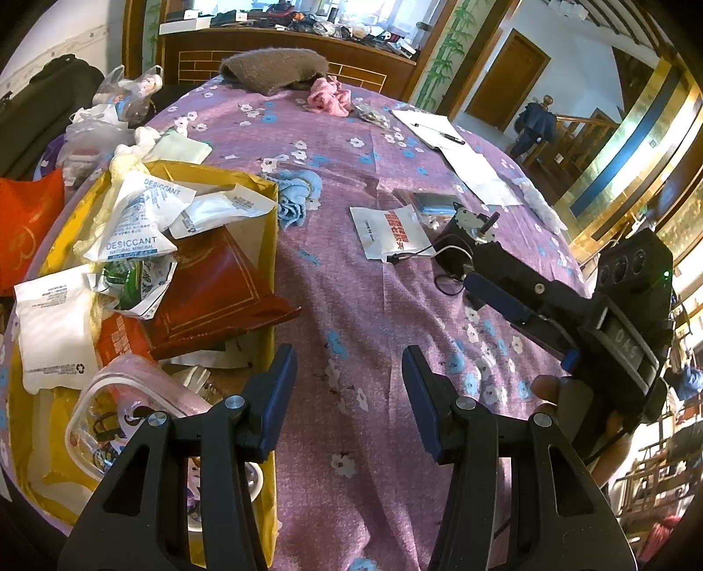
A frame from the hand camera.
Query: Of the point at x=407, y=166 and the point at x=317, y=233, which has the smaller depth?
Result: the point at x=317, y=233
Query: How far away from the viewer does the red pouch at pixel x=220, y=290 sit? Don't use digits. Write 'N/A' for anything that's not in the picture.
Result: one hundred forty-three millimetres
